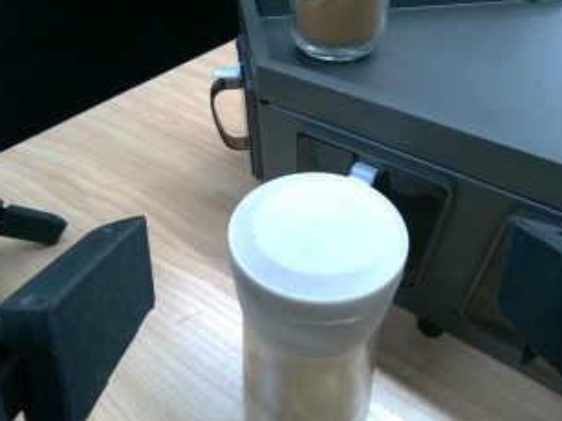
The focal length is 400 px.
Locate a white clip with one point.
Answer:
(365, 172)

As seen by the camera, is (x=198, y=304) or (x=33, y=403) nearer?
(x=33, y=403)

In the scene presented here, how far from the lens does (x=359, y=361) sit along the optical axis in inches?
5.40

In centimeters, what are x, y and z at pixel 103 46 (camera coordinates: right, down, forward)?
(-49.0, -45.3, 110.9)

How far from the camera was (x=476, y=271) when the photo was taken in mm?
176

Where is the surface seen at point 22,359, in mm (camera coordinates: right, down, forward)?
(-40, 23, 62)

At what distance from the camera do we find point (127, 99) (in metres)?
0.452

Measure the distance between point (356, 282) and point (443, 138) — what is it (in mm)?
75

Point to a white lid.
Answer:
(317, 259)

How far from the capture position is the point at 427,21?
0.279 m

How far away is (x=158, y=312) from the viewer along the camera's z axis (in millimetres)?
245

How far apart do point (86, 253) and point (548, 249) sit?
0.091m

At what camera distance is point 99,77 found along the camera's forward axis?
1.140 metres

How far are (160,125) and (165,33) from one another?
3.170ft

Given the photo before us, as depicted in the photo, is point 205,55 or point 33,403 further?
point 205,55

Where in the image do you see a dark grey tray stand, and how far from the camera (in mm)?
(487, 94), 204 mm

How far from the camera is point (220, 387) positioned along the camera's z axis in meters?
0.210

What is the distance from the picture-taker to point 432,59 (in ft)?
0.767

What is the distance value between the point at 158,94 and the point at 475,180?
15.56 inches

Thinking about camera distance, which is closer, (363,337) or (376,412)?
(363,337)
